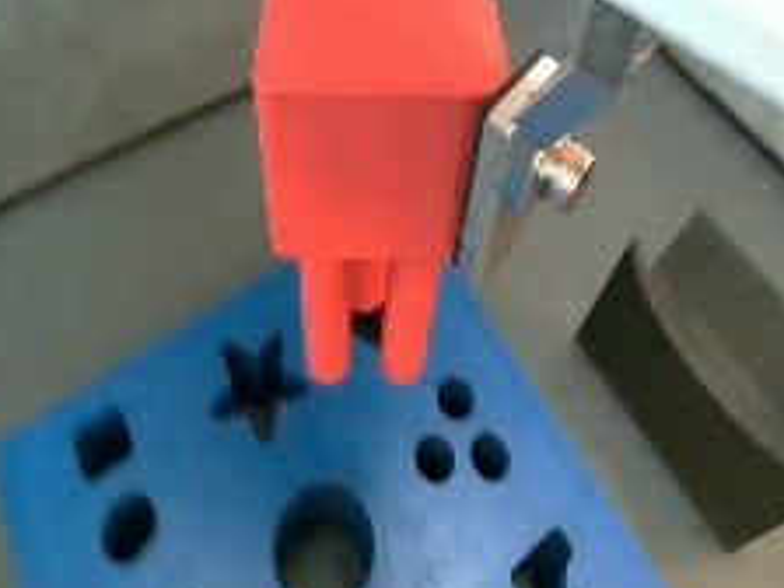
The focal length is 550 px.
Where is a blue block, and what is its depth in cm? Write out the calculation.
Position in the image: (166, 495)
Edge pixels: (1, 493), (600, 493)
Apparent span = 600 - 1 = 599 px
Physical span ≈ 26.3 cm
Distance from the camera = focal length * physical span / apparent span = 550 * 26.3 / 599 = 24.1 cm
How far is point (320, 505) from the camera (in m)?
0.26
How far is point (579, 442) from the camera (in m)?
0.32
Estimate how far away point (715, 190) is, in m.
0.41
